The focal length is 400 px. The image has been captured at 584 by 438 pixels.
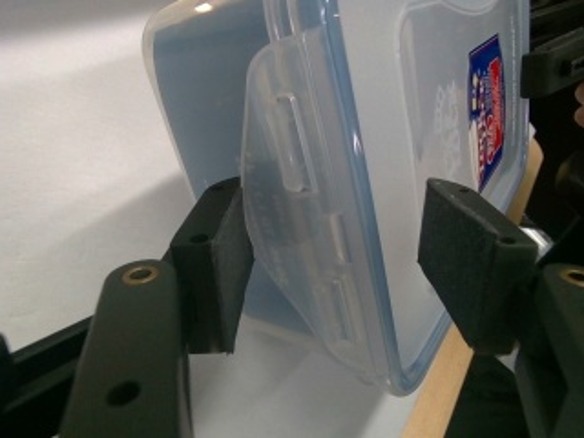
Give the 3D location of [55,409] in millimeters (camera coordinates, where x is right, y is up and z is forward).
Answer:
(-37, -30, 64)

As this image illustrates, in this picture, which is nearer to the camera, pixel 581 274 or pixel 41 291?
pixel 581 274

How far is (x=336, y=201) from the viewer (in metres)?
0.09

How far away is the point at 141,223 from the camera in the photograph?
0.15m

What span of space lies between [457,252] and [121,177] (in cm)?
12.8

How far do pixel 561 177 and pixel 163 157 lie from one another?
35.7 centimetres

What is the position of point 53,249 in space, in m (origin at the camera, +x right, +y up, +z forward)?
(-0.079, -0.010, 0.135)

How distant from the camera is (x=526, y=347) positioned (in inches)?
2.69

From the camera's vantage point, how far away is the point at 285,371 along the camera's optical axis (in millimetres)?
152

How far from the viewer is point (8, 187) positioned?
0.452 ft

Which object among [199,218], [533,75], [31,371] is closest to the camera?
[31,371]

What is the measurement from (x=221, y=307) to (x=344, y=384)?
4.03 inches

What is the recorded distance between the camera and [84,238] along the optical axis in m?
0.14

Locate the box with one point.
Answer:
(398, 137)

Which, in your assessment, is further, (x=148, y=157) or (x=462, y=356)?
(x=462, y=356)

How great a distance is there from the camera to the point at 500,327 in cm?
7.7

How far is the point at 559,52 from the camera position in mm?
182

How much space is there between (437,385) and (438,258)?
0.12 m
